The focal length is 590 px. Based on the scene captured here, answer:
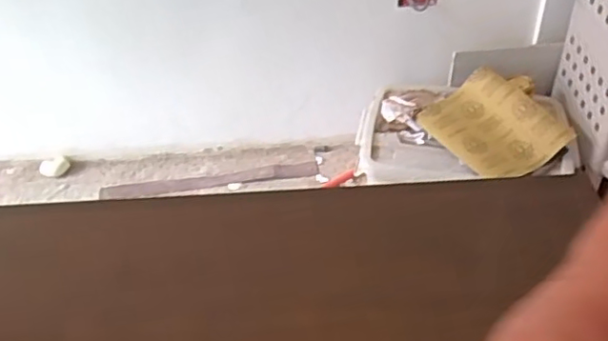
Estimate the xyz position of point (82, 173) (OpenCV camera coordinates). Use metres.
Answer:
(-0.649, 0.010, 1.733)

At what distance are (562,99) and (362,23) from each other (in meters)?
0.560

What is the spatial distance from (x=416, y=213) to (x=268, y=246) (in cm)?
17.6

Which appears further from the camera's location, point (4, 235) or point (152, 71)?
point (152, 71)

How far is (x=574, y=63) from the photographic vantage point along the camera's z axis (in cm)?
136.9

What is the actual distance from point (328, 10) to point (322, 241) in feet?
3.489

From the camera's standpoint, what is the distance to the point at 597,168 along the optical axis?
1309 mm

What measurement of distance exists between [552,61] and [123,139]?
1175 mm

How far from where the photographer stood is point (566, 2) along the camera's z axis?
1443mm

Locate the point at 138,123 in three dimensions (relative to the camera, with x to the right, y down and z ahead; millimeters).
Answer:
(-468, -134, 1674)

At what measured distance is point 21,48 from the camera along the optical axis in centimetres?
151.1

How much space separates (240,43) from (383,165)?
539 millimetres

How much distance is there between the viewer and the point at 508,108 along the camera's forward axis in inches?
53.34

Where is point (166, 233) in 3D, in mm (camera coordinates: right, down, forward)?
(-157, 72, 675)

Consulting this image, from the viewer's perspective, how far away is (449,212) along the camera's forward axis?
2.239 feet

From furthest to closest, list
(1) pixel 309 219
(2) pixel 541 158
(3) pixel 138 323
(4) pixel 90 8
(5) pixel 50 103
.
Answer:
1. (5) pixel 50 103
2. (4) pixel 90 8
3. (2) pixel 541 158
4. (1) pixel 309 219
5. (3) pixel 138 323

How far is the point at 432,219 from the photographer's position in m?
0.678

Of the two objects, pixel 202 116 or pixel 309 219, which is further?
pixel 202 116

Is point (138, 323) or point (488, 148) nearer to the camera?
point (138, 323)

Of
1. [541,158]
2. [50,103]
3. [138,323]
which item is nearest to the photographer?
[138,323]

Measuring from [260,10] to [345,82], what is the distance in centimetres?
34.3

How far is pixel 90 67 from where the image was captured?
157.0 cm

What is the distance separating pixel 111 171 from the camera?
5.667ft
